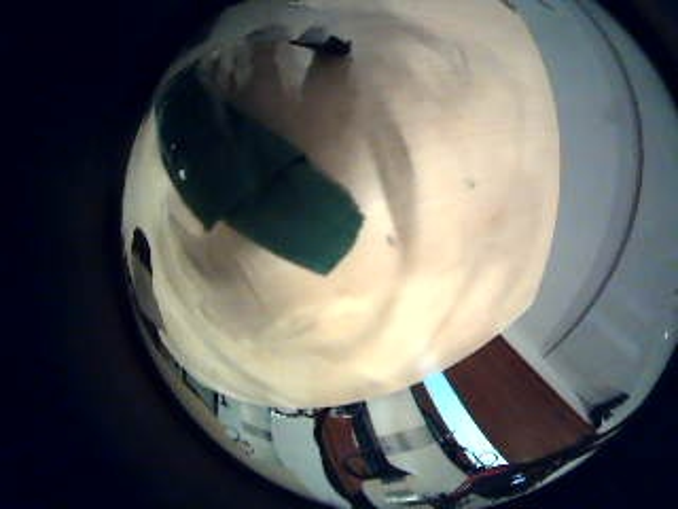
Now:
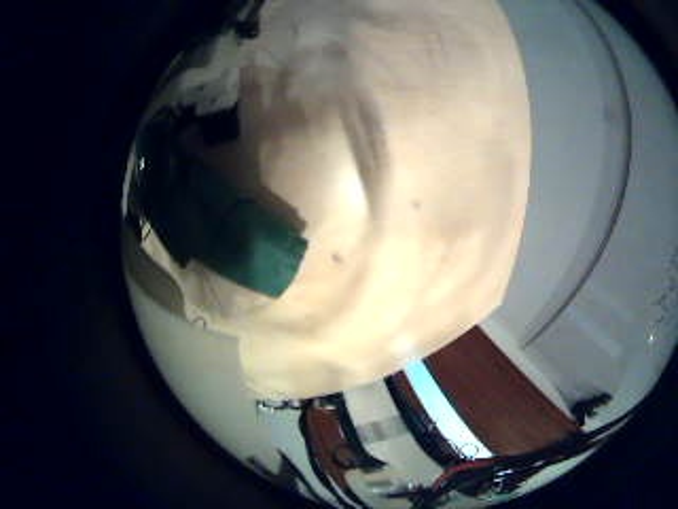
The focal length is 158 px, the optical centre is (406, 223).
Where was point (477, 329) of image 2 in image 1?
[500, 339]
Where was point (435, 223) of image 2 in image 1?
[484, 208]
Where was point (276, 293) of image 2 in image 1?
[324, 273]
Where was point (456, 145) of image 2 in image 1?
[499, 132]
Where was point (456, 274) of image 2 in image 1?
[498, 266]
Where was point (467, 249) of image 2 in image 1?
[509, 238]
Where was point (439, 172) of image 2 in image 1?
[487, 156]
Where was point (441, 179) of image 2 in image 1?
[489, 163]
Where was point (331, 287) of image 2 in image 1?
[379, 275]
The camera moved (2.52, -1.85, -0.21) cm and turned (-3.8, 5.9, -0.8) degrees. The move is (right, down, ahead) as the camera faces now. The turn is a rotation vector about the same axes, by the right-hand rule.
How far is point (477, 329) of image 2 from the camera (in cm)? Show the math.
Match in image 1: (500, 339)
Lens distortion: too large to triangulate
Depth by eye ≈ 111.6 cm
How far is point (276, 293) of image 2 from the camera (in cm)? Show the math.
Match in image 1: (324, 273)
Lens distortion: too large to triangulate
Depth by eye ≈ 6.2 cm
